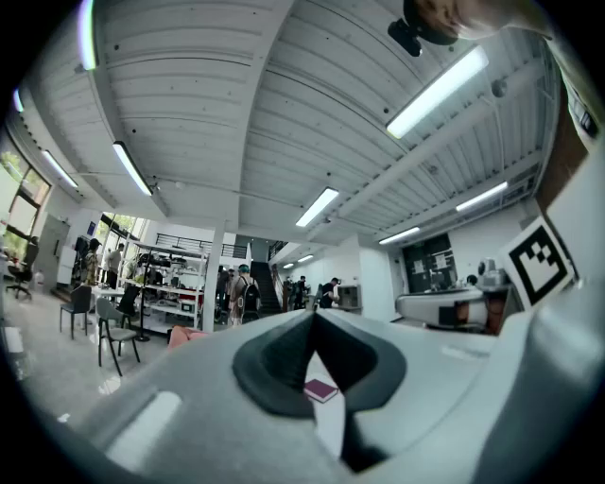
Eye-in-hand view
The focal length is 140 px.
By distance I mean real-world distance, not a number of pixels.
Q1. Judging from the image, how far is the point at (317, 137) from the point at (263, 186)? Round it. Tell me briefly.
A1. About 1.3 metres, straight-line.

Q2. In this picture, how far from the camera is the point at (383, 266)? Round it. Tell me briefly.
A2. 4.3 metres or so.

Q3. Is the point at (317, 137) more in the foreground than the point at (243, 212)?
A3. Yes

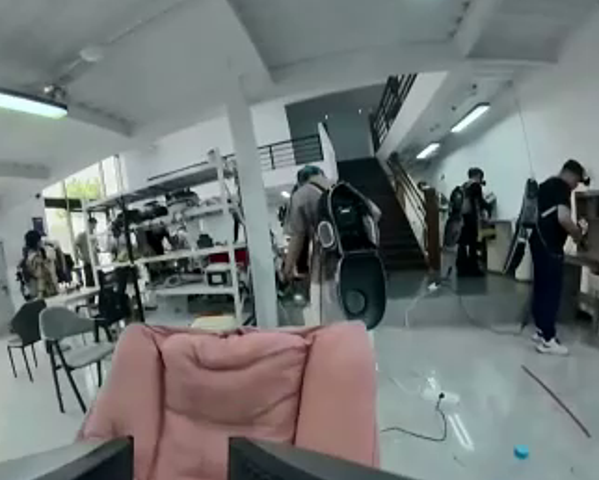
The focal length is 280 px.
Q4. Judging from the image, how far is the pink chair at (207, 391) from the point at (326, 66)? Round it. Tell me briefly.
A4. About 3.2 metres, straight-line.

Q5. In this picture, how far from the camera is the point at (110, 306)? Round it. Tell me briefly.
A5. 2.3 metres or so.

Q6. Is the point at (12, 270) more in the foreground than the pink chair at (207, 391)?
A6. No

